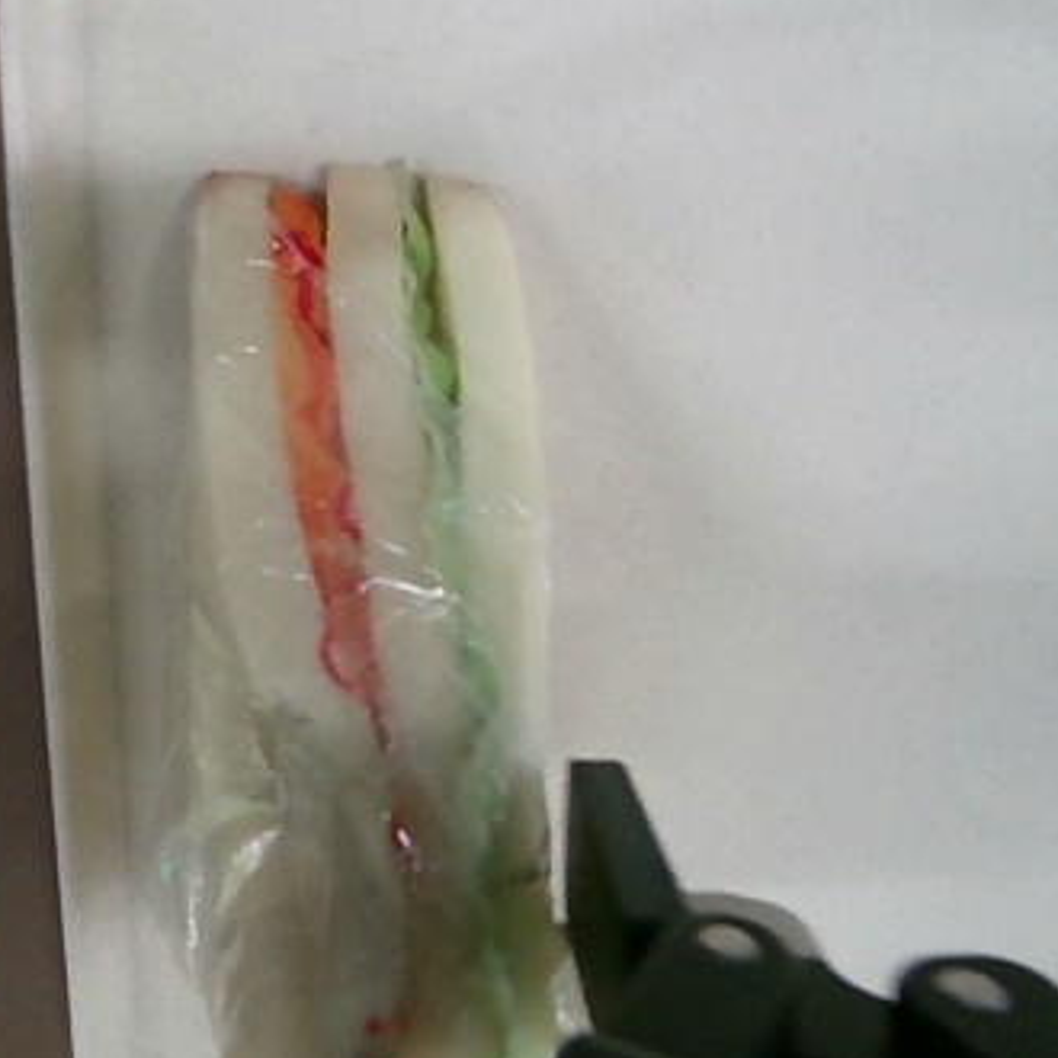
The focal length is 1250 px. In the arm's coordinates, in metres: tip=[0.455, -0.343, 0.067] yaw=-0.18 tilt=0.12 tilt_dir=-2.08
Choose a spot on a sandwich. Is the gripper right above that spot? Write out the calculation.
Sandwich: pixel (367, 678)
Spot straight below the gripper: (282, 799)
Error right in the image ≈ 0.011 m
Error up in the image ≈ 0.018 m
Image right, in the arm's axes = (cos(yaw), sin(yaw)) = (cos(-0.18), sin(-0.18)) = (0.984, -0.179)
Image up, in the arm's axes = (-sin(yaw), cos(yaw)) = (0.179, 0.984)
Move = error right × image right + error up × image up = 0.011 × (0.984, -0.179) + 0.018 × (0.179, 0.984) = (0.014, 0.016) m
Goal = tip + move = (0.455, -0.343) + (0.014, 0.016) = (0.469, -0.327) m
Length of the move = √(0.014² + 0.016²) = 0.021 m
Lined up (within 0.02 m)? 0.021 ≥ 0.02, so no
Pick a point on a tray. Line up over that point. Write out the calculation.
Tray: pixel (944, 258)
Spot straight below the gripper: (282, 799)
Error right in the image ≈ 0.106 m
Error up in the image ≈ 0.060 m
Image right, in the arm's axes = (cos(yaw), sin(yaw)) = (cos(-0.18), sin(-0.18)) = (0.984, -0.179)
Image up, in the arm's axes = (-sin(yaw), cos(yaw)) = (0.179, 0.984)
Move = error right × image right + error up × image up = 0.106 × (0.984, -0.179) + 0.060 × (0.179, 0.984) = (0.115, 0.040) m
Goal = tip + move = (0.455, -0.343) + (0.115, 0.040) = (0.570, -0.303) m
Length of the move = √(0.115² + 0.040²) = 0.122 m
Lined up before the move (within 0.02 m)? 0.122 ≥ 0.02, so no
